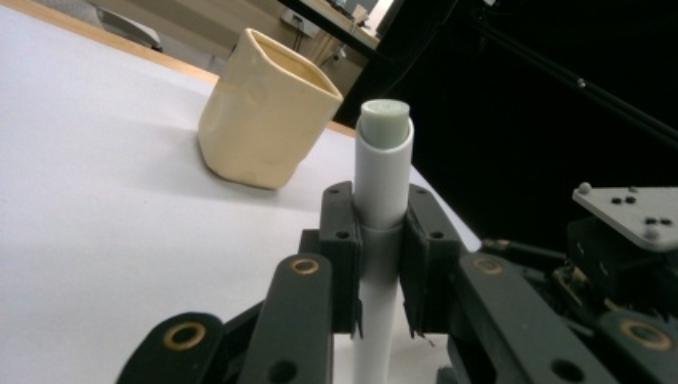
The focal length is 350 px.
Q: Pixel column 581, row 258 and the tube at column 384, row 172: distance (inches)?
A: In the real scene, pixel column 581, row 258 and the tube at column 384, row 172 are separated by 7.2 in, point to point.
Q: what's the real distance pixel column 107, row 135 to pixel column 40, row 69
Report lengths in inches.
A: The direct distance between pixel column 107, row 135 and pixel column 40, row 69 works out to 3.2 in.
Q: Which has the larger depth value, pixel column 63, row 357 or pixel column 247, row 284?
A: Comparing pixel column 247, row 284 and pixel column 63, row 357, the more distant object is pixel column 247, row 284.
